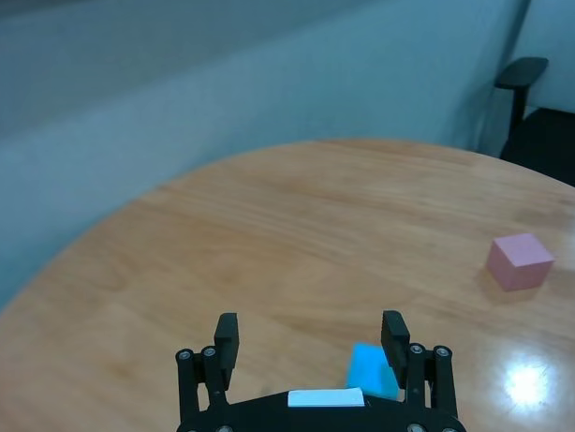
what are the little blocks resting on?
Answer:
the wooden table
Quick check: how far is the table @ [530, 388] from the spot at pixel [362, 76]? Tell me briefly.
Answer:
Somewhere around 59.0 centimeters.
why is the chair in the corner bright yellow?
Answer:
the chair isn't yellow, it's black.
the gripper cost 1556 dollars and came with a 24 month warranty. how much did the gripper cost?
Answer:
the gripper cost 1556 dollars.
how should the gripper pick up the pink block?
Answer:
open the fingers wider than the block, line them up with two opposite sides, and close gently.
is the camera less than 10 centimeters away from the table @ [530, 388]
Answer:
No.
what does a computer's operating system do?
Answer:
it manages the hardware and lets other programs run.
